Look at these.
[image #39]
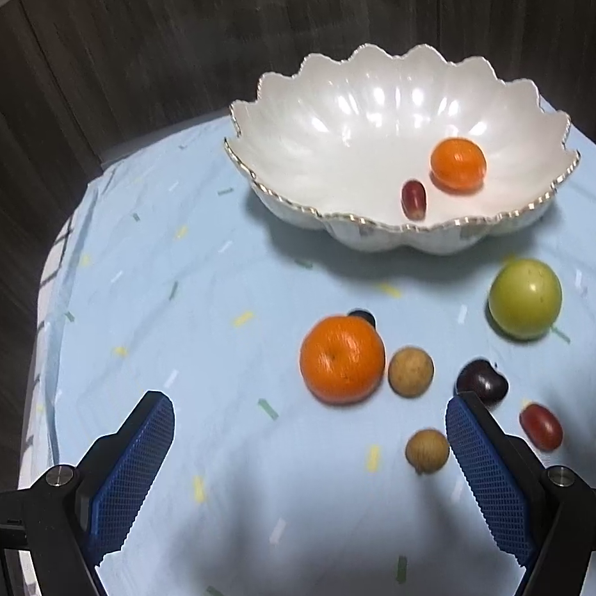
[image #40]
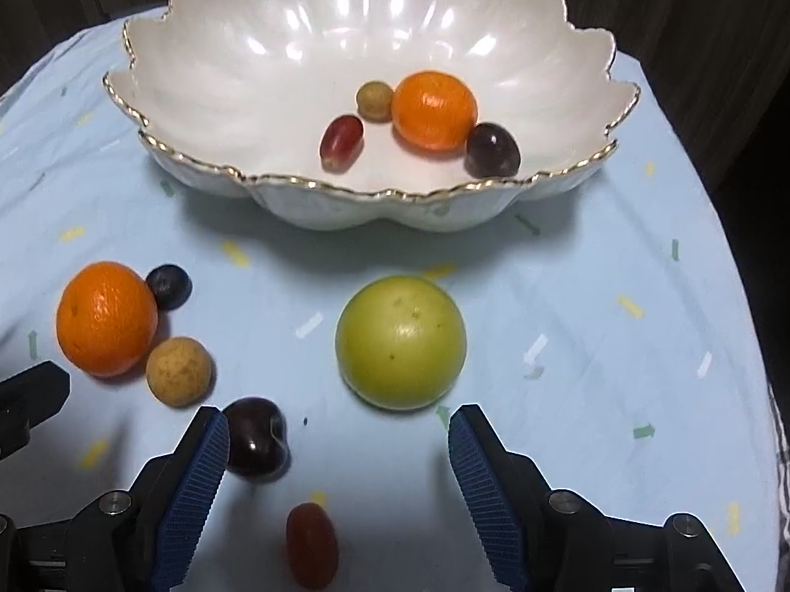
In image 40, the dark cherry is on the left.
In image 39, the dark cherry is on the right.
